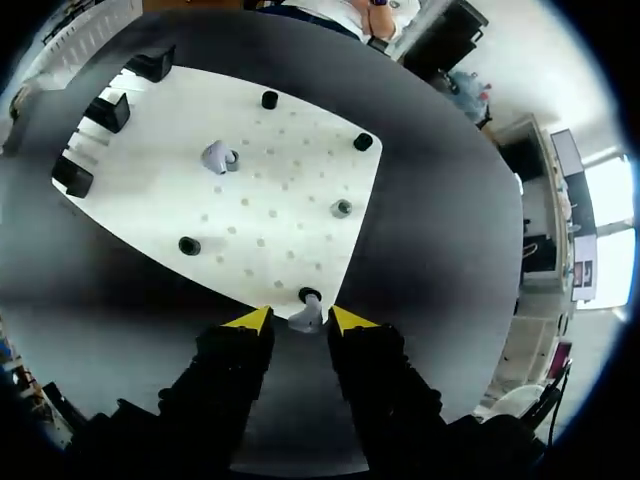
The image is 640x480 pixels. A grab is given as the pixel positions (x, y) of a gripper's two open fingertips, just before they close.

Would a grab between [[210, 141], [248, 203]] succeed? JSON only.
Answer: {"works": true}

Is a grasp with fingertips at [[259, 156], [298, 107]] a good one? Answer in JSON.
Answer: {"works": false, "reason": "misses"}

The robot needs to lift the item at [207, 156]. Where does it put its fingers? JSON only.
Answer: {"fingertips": [[199, 157], [248, 178]]}

